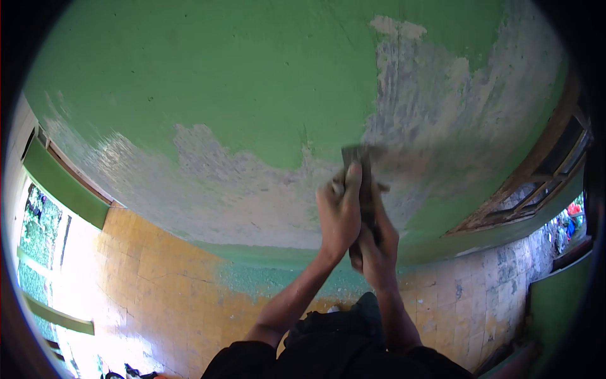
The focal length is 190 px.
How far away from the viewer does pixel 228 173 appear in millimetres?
326

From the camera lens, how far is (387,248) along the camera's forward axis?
0.807ft

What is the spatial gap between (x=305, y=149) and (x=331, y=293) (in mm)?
1414

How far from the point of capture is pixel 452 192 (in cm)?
33.7

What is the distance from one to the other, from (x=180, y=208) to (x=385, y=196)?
55.7 centimetres

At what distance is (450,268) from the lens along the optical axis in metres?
1.243

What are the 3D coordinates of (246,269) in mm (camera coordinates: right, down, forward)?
(-500, 690, 1563)

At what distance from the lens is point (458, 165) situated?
0.818 feet

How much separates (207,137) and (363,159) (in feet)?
0.727

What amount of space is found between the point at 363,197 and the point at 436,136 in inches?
5.58

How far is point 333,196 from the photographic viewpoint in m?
0.253

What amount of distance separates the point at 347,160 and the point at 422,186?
0.599 feet

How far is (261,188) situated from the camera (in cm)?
36.5

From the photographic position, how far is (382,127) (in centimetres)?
21.7

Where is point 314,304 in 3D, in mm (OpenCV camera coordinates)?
(86, 885, 1322)

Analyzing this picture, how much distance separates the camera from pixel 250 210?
1.533 ft

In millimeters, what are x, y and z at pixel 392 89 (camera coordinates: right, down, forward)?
(94, -107, 168)
